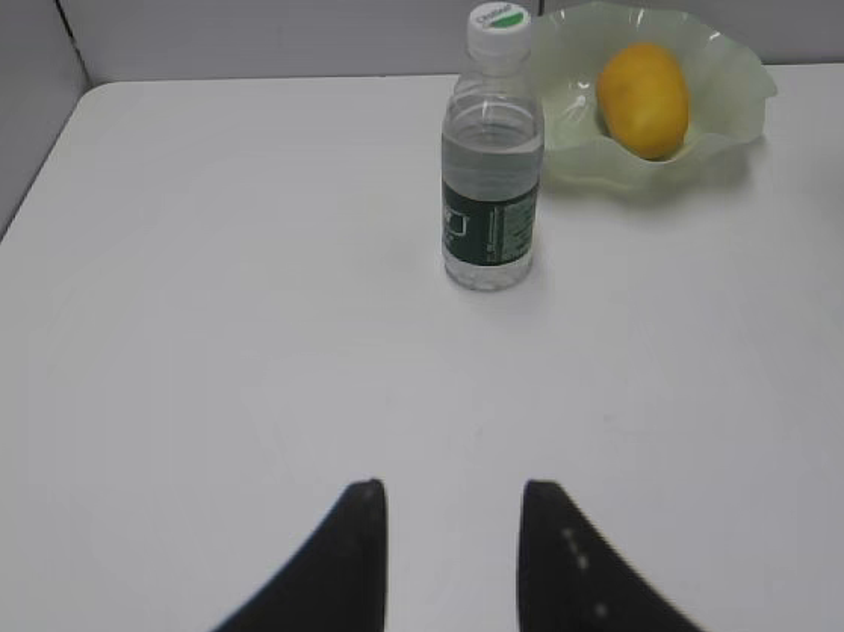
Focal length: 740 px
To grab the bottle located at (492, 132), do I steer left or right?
right

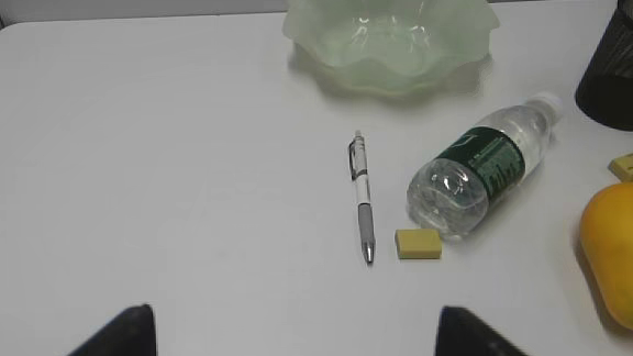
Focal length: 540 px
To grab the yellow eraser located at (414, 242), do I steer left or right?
right

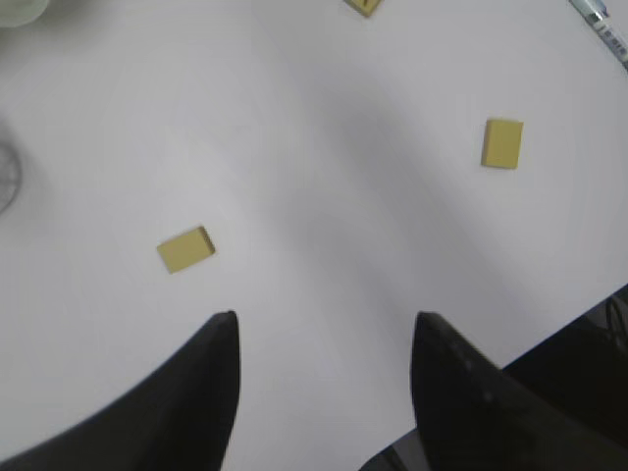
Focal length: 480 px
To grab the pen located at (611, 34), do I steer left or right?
right

